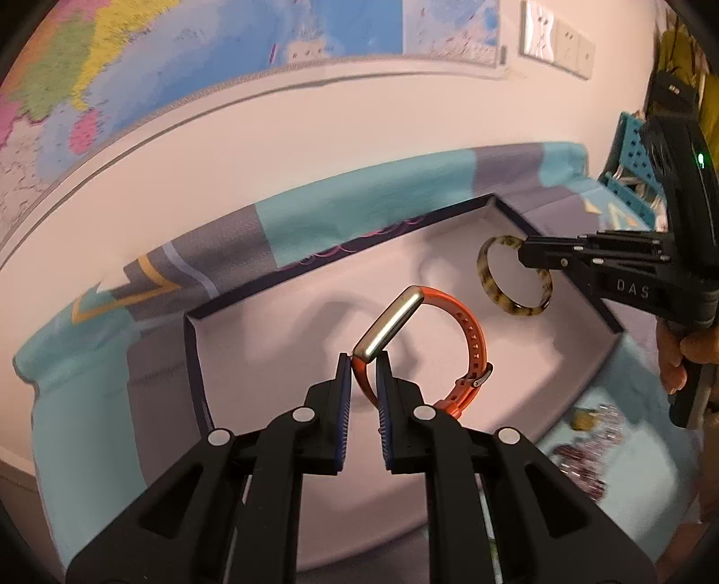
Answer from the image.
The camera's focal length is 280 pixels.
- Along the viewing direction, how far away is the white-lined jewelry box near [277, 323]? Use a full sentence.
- The camera sees the white-lined jewelry box near [277, 323] at a depth of 7.8in.
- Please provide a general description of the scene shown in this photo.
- Two black grippers are working above a shallow, pale-lined box with a dark rim, with a slim orange-strapped watch at the nearer gripper and a mottled brown and yellow ring-shaped item by the other. The box rests on fabric patterned in teal and grey, with some beaded items beside it. A colourful map is displayed on the pale wall behind.
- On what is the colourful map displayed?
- On the wall
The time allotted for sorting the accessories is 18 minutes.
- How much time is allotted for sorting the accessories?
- 18 minutes
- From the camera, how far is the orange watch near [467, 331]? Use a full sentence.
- The depth of the orange watch near [467, 331] is 5.3in.
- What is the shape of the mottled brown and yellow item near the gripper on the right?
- It is shaped like a round, open ring.
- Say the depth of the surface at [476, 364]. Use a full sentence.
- The estimated depth of the surface at [476, 364] from the camera is 5.0in.
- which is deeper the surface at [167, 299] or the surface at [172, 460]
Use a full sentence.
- Of the surface at [167, 299] and the surface at [172, 460], the one sitting further away is the surface at [167, 299].
